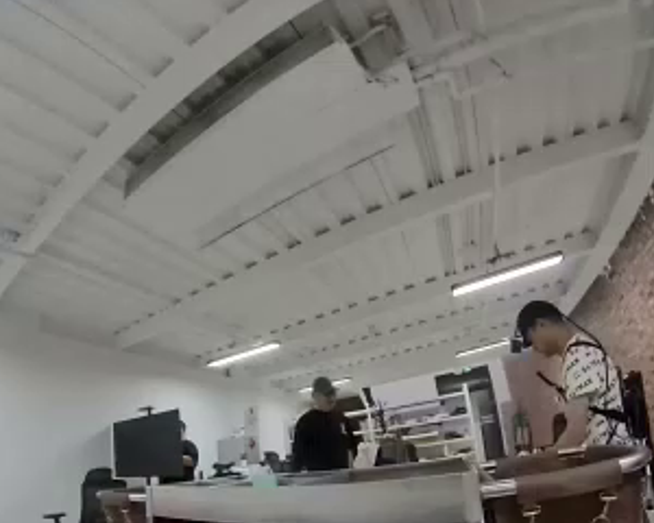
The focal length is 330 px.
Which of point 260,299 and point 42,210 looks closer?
point 42,210

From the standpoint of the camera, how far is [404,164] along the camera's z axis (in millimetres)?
2636

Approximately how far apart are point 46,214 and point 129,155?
2.386 ft

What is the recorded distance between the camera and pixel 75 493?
224.7 cm

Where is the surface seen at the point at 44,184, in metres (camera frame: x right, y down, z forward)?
(-1.761, -0.658, 1.712)

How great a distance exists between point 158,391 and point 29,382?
1976mm

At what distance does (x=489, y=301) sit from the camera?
540.6 cm

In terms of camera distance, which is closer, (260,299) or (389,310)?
(260,299)

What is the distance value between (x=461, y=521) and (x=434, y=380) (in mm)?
5459

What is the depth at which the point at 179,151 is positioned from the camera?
1.628 metres

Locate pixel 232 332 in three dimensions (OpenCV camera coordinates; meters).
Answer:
(-1.295, 0.967, 4.463)

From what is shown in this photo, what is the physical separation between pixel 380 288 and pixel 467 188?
189.8 cm

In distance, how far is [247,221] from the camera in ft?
7.451

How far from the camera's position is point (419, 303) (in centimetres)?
494.6

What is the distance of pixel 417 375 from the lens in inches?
225.36

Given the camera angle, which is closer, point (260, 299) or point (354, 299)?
point (260, 299)

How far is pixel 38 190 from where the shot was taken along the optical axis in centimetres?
171.7

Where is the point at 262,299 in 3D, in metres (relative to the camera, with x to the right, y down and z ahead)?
(-0.756, 0.445, 3.988)

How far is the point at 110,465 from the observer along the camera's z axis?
9.275 feet

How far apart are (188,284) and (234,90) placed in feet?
7.177

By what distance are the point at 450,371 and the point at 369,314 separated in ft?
7.003
